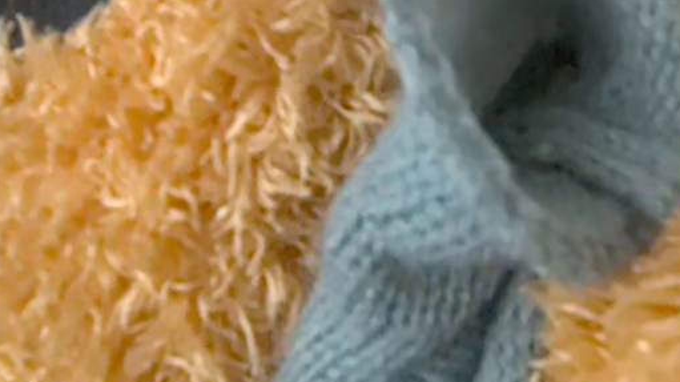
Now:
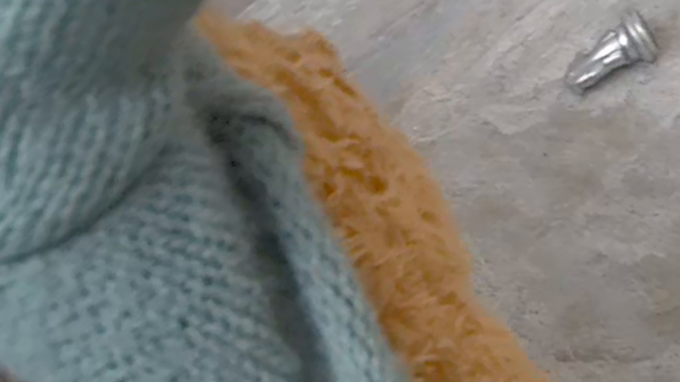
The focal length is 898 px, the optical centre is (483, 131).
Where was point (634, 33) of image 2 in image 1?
out of view
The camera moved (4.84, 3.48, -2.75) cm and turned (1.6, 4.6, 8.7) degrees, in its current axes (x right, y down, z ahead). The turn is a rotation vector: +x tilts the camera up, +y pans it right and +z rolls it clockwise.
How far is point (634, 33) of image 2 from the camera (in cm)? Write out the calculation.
Match in image 1: out of view, so can't triangulate
Depth by eye ~ 48.0 cm
